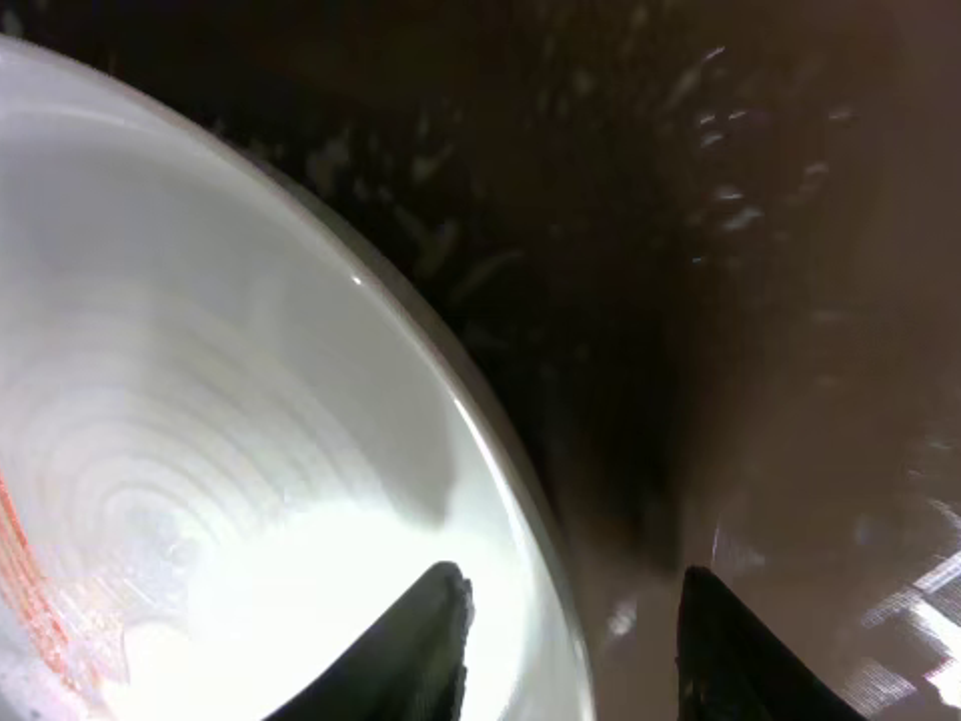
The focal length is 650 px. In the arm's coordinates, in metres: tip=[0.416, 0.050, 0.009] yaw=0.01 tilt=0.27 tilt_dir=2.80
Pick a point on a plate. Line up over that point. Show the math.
Plate: at (223, 439)
Going straight down, the gripper lands at: (583, 551)
Error right in the image: about -0.067 m
Error up in the image: about 0.012 m
Image right, in the arm's axes = (cos(yaw), sin(yaw)) = (cos(0.01), sin(0.01)) = (1.000, 0.010)
Image up, in the arm's axes = (-sin(yaw), cos(yaw)) = (-0.010, 1.000)
Move = error right * image right + error up * image up = -0.067 * (1.000, 0.010) + 0.012 * (-0.010, 1.000) = (-0.067, 0.011) m
Goal = tip + move = (0.416, 0.050) + (-0.067, 0.011) = (0.349, 0.061) m
Distance to move = sqrt((-0.067)^2 + 0.011^2) = 0.068 m
Lined up already (within 0.02 m)? 0.068 >= 0.02, so no
